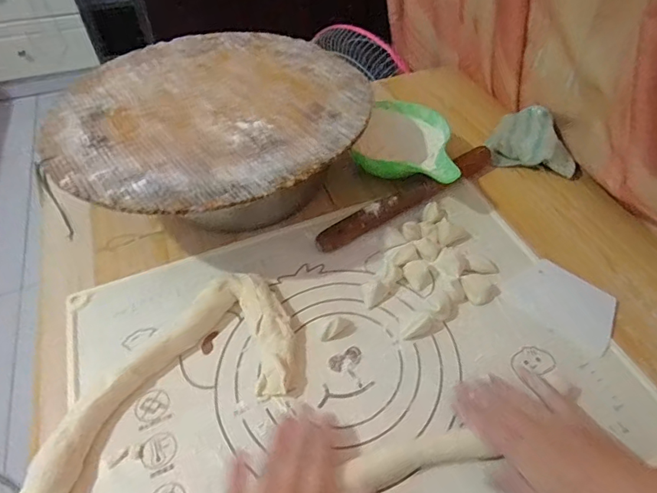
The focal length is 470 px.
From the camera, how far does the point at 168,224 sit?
1.992 ft

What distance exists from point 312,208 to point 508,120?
325 mm

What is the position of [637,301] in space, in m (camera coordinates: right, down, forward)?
(0.342, 0.061, 0.483)

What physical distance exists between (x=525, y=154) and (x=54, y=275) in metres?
0.62

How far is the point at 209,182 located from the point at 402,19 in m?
0.68

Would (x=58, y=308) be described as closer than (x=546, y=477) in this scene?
No

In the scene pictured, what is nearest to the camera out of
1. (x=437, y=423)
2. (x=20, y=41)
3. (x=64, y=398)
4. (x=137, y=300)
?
(x=437, y=423)

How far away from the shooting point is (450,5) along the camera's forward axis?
78.2cm

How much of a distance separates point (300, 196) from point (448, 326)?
24.9 cm

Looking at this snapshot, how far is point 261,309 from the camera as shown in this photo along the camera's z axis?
483mm

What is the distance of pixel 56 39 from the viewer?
176.3 centimetres

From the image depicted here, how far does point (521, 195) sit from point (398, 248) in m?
0.20

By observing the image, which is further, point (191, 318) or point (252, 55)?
point (252, 55)

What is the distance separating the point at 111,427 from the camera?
17.34 inches

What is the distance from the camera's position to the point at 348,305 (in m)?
0.51

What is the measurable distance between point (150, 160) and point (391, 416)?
344 millimetres

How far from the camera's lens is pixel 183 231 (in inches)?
23.63

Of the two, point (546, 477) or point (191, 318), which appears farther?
point (191, 318)

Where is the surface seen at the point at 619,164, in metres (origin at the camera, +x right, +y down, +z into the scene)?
(0.358, -0.101, 0.534)

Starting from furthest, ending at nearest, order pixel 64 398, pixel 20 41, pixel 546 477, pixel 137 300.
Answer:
pixel 20 41 → pixel 137 300 → pixel 64 398 → pixel 546 477

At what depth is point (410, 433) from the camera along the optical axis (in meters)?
0.41

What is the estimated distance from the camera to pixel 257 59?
626mm

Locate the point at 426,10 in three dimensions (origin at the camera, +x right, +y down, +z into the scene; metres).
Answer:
(0.186, -0.446, 0.851)
